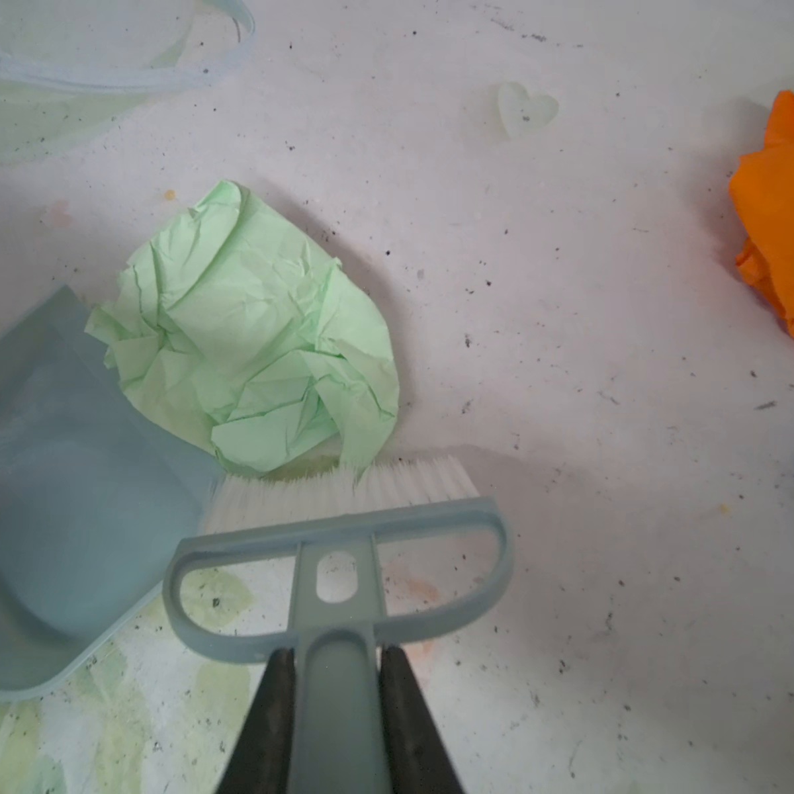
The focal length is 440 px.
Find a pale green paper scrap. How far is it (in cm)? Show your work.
Location: (247, 340)
Edges: (133, 255), (383, 444)
Apparent size = sqrt((383 - 133)^2 + (444 - 255)^2) = 313 px
Physical size ≈ 13.6 cm
Depth = focal length * physical size / apparent size = 440 * 13.6 / 313 = 19.1 cm
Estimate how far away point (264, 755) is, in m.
0.06
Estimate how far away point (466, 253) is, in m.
0.22
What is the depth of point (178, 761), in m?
0.18
